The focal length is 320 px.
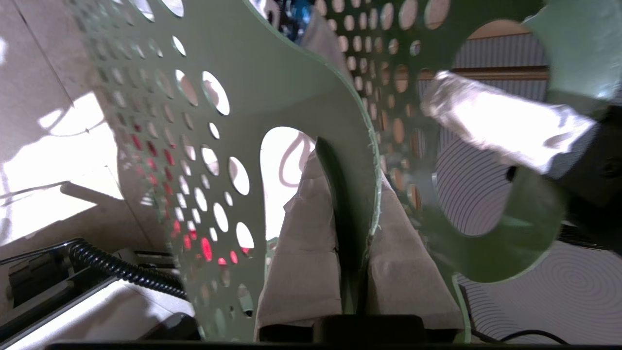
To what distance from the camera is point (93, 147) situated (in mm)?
592

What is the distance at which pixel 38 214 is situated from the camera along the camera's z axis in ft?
1.796

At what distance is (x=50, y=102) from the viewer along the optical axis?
55.0cm

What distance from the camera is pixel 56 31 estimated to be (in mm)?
550

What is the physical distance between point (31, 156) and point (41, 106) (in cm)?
8.7

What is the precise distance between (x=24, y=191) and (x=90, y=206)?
10.0 centimetres

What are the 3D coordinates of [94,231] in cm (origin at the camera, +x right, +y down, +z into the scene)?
(-41.9, 10.3, 60.7)

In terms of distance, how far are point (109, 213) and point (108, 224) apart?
22mm

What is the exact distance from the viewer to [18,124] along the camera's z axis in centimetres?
51.5

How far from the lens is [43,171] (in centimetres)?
54.0

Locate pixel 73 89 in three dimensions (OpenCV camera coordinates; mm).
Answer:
(-432, -162, 572)

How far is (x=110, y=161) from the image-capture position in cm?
61.9

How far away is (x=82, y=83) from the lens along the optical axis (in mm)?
581

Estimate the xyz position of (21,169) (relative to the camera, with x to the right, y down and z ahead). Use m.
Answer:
(-0.479, -0.014, 0.520)

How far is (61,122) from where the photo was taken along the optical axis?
1.838 ft
